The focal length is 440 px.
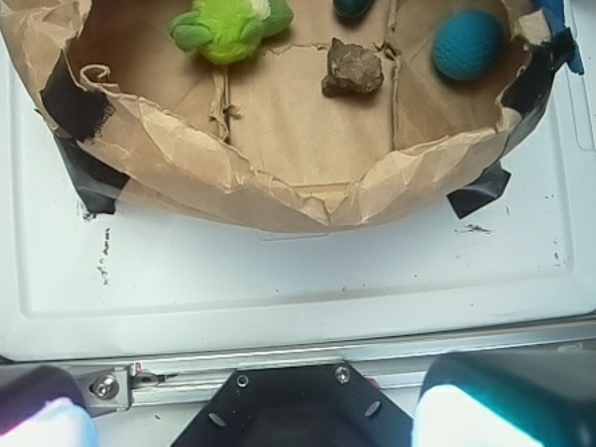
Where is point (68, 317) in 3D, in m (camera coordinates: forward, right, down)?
(0.265, -0.146, 0.060)

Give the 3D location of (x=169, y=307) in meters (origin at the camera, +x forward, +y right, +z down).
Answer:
(0.273, -0.081, 0.053)

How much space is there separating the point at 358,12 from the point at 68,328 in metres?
0.27

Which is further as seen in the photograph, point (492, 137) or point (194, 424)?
point (194, 424)

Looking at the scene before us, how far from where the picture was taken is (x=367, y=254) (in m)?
0.29

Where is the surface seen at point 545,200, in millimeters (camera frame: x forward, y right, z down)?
(305, 163, -16)

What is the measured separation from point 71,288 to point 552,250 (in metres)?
0.31

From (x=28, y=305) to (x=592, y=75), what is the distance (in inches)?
16.47

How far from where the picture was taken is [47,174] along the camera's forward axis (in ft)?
0.90

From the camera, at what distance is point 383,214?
17.0 centimetres

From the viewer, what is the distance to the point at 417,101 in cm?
29.4

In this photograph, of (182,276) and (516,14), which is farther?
(182,276)

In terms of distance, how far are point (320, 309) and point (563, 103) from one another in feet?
0.71

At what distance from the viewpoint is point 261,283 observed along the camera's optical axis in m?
0.28

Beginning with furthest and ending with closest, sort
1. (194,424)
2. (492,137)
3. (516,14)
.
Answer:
1. (194,424)
2. (516,14)
3. (492,137)

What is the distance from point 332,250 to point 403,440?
123 millimetres

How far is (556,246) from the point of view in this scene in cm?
30.2

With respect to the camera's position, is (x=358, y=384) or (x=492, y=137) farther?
(x=358, y=384)

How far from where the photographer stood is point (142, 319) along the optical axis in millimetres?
270

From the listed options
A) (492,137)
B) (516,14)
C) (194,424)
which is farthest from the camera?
(194,424)

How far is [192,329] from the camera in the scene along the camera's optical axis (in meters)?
0.27

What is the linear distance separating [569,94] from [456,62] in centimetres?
9.6

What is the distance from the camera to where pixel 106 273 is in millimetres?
271
